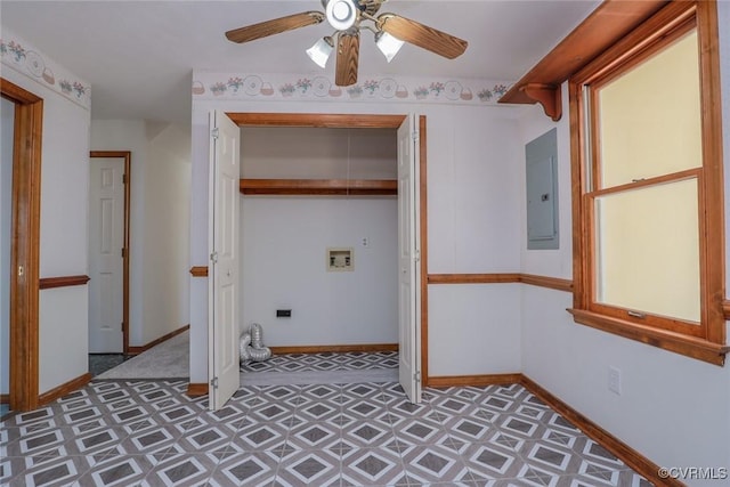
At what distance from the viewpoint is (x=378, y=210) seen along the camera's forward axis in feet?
13.1

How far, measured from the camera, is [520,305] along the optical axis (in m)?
2.99

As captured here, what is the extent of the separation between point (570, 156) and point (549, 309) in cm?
107

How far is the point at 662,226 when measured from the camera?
1.94m

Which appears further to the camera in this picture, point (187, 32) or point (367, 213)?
point (367, 213)

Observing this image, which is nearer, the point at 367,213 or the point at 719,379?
the point at 719,379

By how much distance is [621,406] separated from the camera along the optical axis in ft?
6.32

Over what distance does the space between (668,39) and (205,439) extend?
320 centimetres

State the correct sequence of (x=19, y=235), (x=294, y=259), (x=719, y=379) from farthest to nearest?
(x=294, y=259) → (x=19, y=235) → (x=719, y=379)

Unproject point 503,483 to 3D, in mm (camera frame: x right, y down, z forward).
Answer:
(660, 1140, 1719)

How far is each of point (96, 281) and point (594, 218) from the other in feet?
15.5

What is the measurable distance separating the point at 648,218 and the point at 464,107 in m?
1.57

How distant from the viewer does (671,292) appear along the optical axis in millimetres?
1899

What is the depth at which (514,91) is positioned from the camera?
2.52m

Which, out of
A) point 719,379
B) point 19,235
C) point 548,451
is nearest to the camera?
point 719,379

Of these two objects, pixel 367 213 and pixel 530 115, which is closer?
pixel 530 115

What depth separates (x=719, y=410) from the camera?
1.43m

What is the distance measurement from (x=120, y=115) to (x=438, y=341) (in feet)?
12.9

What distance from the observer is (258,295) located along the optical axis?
390 centimetres

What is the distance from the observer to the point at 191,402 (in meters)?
2.64

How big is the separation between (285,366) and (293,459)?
1.52 meters

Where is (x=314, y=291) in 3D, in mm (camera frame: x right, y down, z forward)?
(-556, 525, 3953)

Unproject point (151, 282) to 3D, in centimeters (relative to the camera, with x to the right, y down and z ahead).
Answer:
(-246, 45, 414)
